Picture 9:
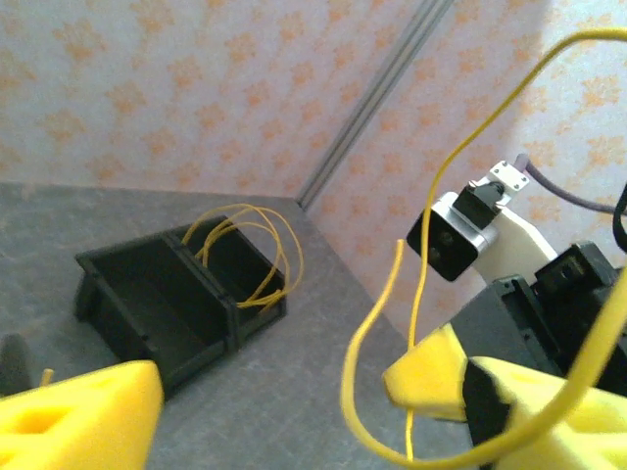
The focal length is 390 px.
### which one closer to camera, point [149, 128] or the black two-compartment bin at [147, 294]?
Looks like the black two-compartment bin at [147, 294].

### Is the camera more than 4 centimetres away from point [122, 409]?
Yes.

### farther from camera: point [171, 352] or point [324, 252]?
Point [324, 252] is further away.

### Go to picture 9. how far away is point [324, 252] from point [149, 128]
roughly 42.9 centimetres

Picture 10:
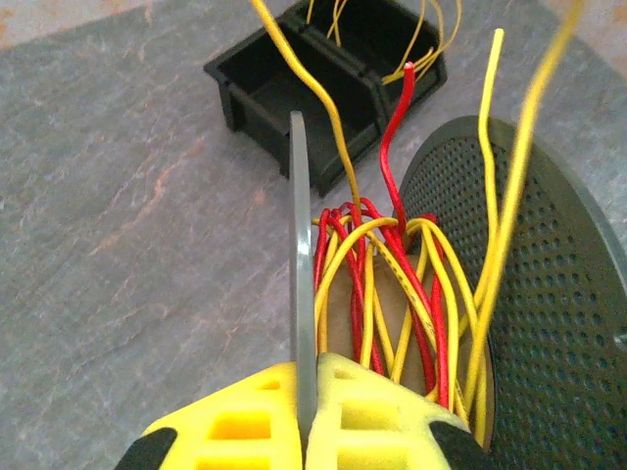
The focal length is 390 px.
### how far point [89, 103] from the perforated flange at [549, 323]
roughly 52.5 centimetres

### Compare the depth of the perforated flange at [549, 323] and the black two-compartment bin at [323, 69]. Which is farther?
That would be the black two-compartment bin.

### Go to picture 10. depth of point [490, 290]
11.4 centimetres.

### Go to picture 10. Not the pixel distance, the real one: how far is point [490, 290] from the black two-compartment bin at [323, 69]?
About 39.0 centimetres.

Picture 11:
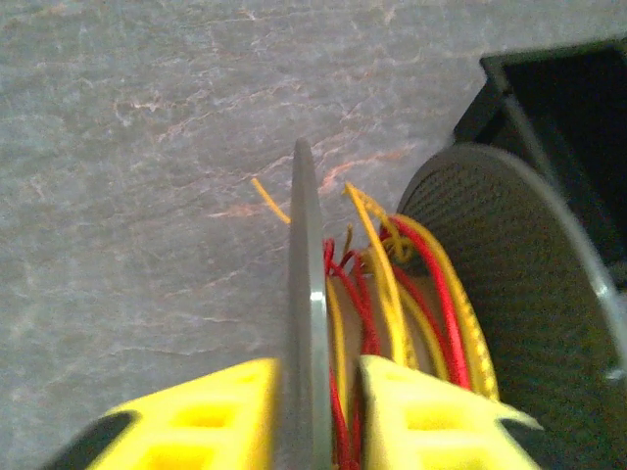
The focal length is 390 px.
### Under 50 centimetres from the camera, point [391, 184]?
Yes.

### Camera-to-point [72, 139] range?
I'd estimate 30.9 centimetres.

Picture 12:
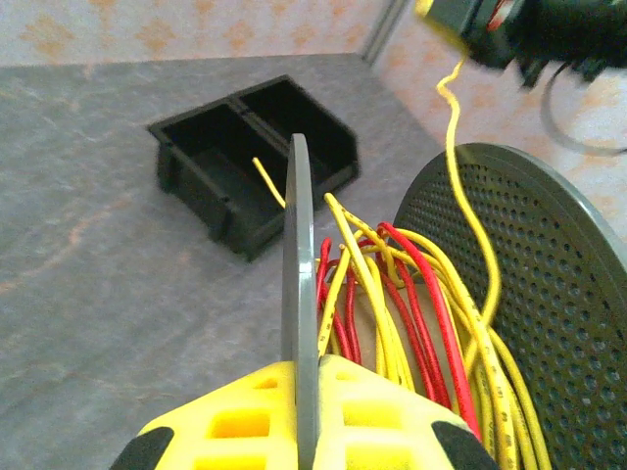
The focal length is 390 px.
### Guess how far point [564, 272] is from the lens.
It's 9.8 centimetres away.

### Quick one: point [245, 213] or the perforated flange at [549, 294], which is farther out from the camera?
My answer is point [245, 213].

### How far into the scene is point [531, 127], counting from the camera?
Its depth is about 68.6 centimetres.

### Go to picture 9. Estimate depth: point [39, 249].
It's roughly 48.8 centimetres from the lens.

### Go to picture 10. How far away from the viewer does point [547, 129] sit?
The camera is 51.2 centimetres from point [547, 129].

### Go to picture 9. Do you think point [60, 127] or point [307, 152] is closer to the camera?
That's point [60, 127].

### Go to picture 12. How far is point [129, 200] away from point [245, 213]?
13.6 centimetres or so.

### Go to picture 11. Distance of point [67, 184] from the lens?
29.5 centimetres.

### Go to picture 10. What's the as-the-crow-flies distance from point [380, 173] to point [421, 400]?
Looks like 41.2 centimetres.

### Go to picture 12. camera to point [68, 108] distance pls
Maybe 48.9 centimetres.

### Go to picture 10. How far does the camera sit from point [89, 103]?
Depth: 46.5 centimetres.

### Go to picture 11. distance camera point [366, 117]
Approximately 34.0 centimetres.

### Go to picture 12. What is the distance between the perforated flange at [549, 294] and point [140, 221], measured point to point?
approx 42.2 centimetres

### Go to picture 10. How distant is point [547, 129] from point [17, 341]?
66.0 centimetres

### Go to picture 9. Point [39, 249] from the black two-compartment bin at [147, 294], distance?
roughly 14.4 centimetres

